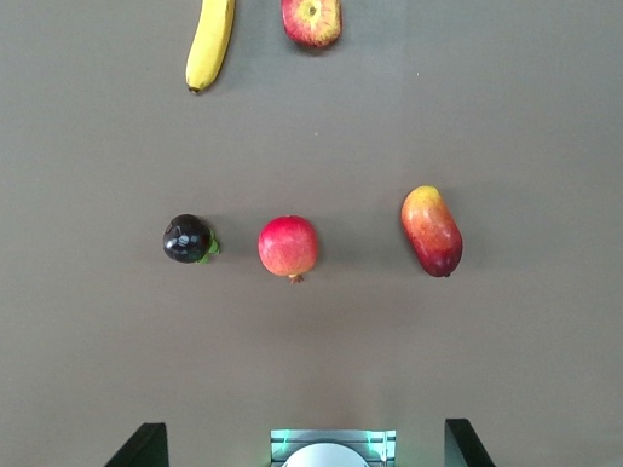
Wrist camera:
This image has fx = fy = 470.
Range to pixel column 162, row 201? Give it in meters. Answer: 0.640 metres
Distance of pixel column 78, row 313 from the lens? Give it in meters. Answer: 0.688 metres
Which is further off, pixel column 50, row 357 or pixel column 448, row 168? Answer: pixel column 50, row 357
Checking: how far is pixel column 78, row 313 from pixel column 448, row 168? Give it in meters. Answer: 0.558 metres
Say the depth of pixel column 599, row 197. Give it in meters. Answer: 0.604 metres
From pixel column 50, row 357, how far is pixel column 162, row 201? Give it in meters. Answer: 0.304 metres
